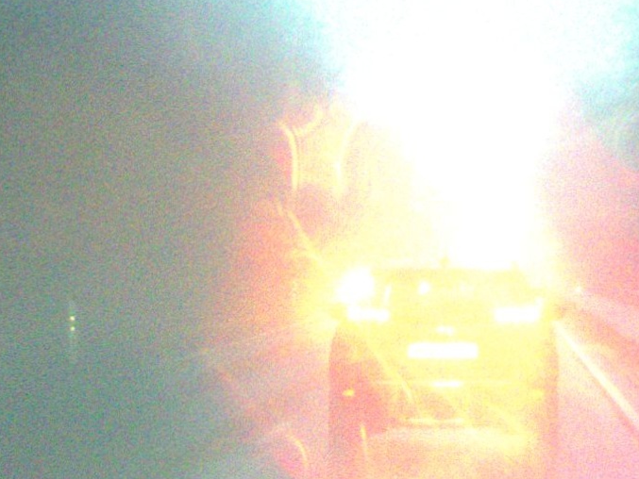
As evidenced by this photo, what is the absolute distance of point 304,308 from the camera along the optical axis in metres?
23.5

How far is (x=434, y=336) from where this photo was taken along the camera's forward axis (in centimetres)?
2332

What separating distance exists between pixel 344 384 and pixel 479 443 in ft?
3.50

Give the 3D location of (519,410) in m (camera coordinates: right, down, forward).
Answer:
(1.45, 1.24, 23.43)

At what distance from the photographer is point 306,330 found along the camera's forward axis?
23.5 meters

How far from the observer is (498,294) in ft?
76.9

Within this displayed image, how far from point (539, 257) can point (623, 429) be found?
1387 millimetres

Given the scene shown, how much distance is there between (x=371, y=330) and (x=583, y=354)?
1.55 m

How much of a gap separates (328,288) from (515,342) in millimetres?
1424

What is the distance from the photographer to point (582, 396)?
23.4m

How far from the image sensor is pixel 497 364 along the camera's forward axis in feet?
76.6

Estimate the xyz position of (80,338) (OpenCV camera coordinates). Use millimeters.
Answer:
(-3632, 1491, 49565)

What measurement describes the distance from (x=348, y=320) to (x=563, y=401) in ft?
5.47

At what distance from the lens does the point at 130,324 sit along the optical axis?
49640 mm

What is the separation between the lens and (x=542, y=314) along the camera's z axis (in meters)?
23.3

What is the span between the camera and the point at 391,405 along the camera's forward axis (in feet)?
77.0

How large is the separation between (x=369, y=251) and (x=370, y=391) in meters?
1.02

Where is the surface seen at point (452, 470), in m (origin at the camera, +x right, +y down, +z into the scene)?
(0.96, 1.67, 23.45)
